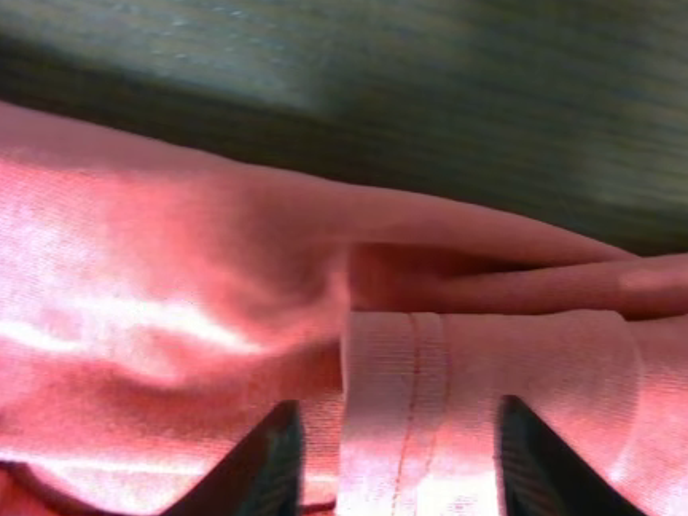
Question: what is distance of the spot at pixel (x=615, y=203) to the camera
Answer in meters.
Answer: 0.128 meters.

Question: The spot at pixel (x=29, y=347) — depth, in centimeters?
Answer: 10.7 centimeters.

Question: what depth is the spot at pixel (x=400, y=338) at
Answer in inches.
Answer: 3.9 inches.

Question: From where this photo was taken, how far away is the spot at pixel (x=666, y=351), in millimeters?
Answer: 103 millimeters.

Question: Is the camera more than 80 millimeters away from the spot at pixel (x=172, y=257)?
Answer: Yes.

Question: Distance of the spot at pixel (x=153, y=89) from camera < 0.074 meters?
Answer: No.

